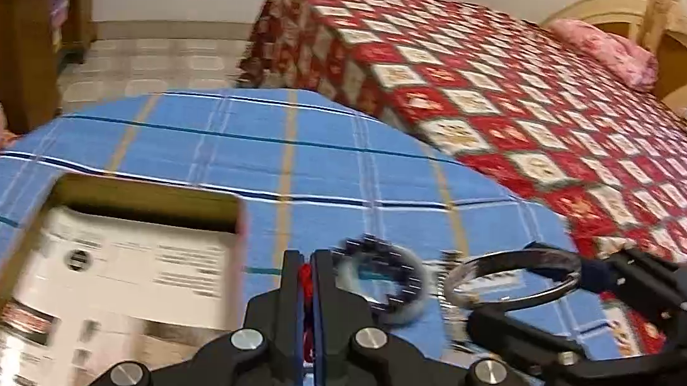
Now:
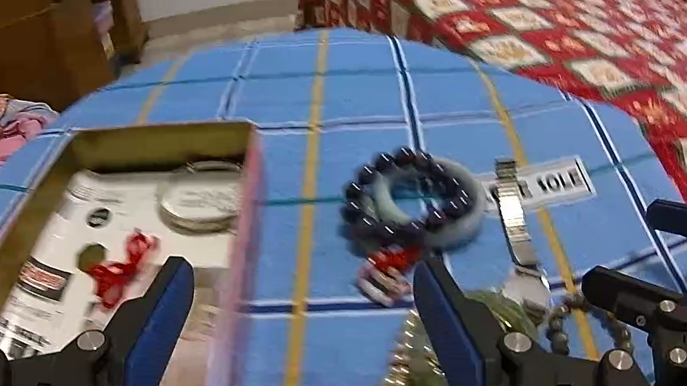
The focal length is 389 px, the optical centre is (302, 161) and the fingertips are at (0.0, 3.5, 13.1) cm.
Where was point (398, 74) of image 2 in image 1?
[362, 154]
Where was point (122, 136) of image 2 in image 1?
[108, 183]
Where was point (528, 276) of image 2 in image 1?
[462, 351]
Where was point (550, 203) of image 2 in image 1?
[483, 291]
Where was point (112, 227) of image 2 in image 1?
[93, 272]
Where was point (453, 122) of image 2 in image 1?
[407, 209]
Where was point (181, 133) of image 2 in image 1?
[168, 193]
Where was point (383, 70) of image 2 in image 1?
[348, 148]
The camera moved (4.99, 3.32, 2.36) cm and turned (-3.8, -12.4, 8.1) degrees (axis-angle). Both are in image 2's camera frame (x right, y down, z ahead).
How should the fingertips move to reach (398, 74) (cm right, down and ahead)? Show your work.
Same point in image 1: (362, 154)
Lens distortion: too large to triangulate
Depth by eye ≈ 34.9 cm
Right of the camera ≈ 9.0 cm
Down from the camera ≈ -8.2 cm
Offset = (right, down, depth) - fingertips = (9.0, -8.2, 34.9) - (0.0, 3.5, 13.1) = (9.0, -11.7, 21.8) cm
Between the fingers? no
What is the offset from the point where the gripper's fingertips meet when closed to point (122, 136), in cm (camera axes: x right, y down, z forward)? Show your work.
Same point in image 1: (108, 183)
Lens distortion: noticeable, but triangulation still works here
Corrected for the turn = (108, 183) rotated by (3.8, 12.4, -8.1) degrees = (207, 176)
Disparity in x = 207 - 122 = 85 px
Pixels from centre = 207 - 302 = -95 px
Depth = (focal length * move right - pixels from centre * move ahead) / disparity = (389 * 4.99 - (-95) * 2.36) / 85 = (1941.11 - (-224.2)) / 85 = 2165.31 / 85 = 25.5 cm
Right of the camera ≈ -12.9 cm
Down from the camera ≈ -1.8 cm
Offset = (right, down, depth) - fingertips = (-12.9, -1.8, 25.5) - (0.0, 3.5, 13.1) = (-12.9, -5.3, 12.4) cm
Between the fingers? no
